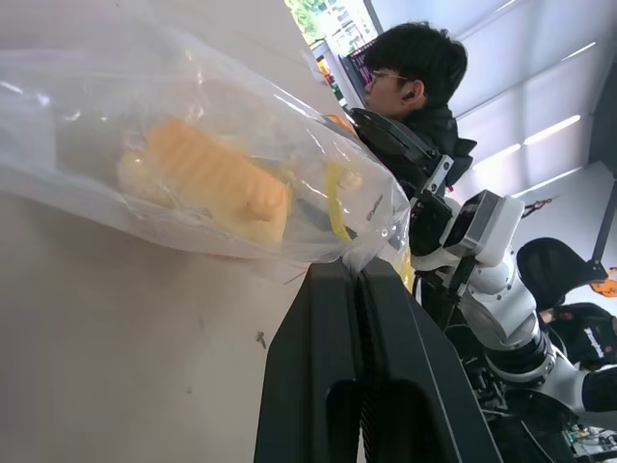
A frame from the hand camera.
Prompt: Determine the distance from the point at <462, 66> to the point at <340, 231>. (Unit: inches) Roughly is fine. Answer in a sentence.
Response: As the crow flies, the point at <462, 66> to the point at <340, 231> is 42 in.

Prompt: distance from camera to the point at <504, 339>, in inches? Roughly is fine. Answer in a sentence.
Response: The scene depth at the point at <504, 339> is 14 in.

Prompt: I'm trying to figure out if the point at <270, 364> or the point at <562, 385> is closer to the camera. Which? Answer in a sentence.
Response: From the camera's viewpoint, the closer of the point at <270, 364> and the point at <562, 385> is the point at <270, 364>.

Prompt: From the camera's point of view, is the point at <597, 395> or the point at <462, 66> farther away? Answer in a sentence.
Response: Between the point at <462, 66> and the point at <597, 395>, the greater distance from the camera belongs to the point at <462, 66>.

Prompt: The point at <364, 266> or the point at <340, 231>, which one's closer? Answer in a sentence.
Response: Out of the point at <340, 231> and the point at <364, 266>, closest to the camera is the point at <364, 266>.

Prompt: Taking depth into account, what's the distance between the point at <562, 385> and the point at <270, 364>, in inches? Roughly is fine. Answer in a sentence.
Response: Going straight from the point at <562, 385> to the point at <270, 364> covers 17 in.

